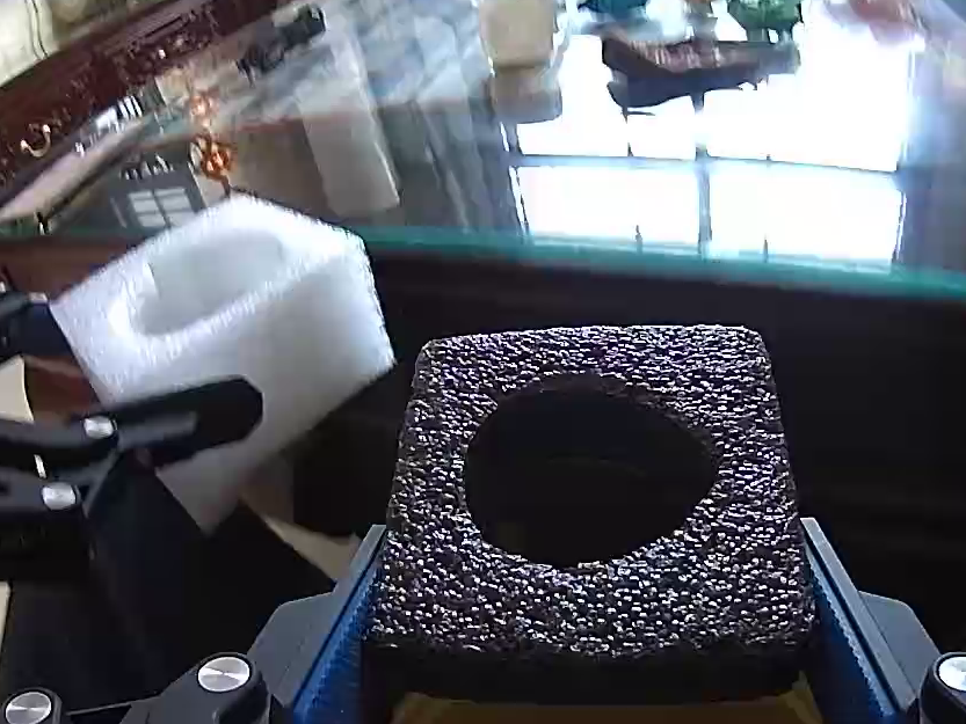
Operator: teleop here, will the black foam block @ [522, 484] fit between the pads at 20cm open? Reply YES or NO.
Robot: YES
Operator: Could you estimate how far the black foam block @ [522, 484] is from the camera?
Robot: approx. 13.6cm
